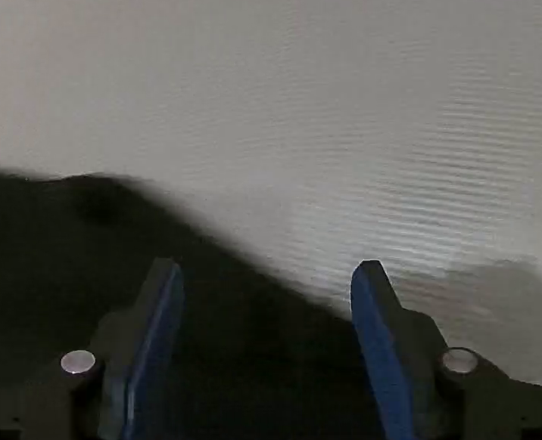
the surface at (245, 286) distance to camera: 0.207 m.
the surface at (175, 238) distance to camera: 0.226 m.
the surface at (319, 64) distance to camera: 0.227 m.
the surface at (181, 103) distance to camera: 0.258 m.
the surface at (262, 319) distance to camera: 0.199 m.
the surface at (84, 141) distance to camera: 0.287 m.
